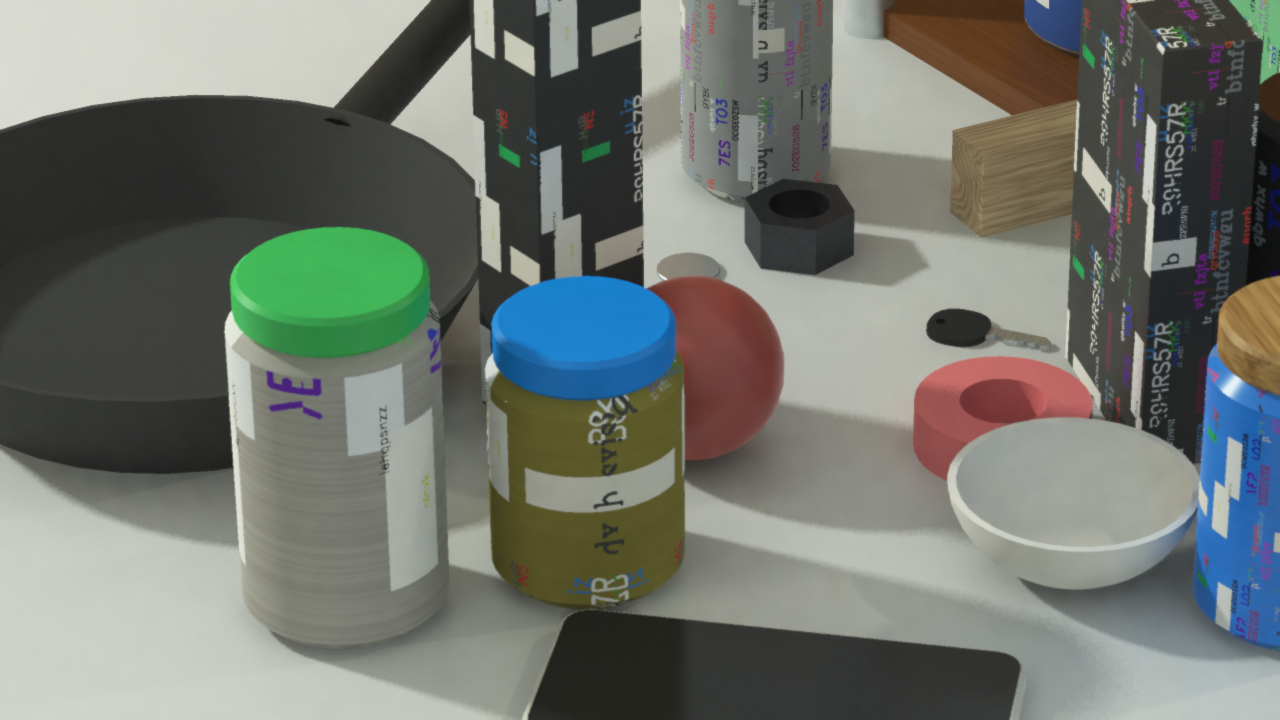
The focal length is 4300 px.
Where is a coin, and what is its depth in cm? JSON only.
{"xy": [687, 266], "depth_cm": 168.7}
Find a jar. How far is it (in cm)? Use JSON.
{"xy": [585, 442], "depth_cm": 144.1}
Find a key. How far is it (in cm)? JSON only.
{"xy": [975, 330], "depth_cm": 164.0}
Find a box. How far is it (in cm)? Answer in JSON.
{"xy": [1159, 204], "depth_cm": 150.1}
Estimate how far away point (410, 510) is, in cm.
144.0
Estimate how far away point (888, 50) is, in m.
1.855
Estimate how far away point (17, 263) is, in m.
1.691
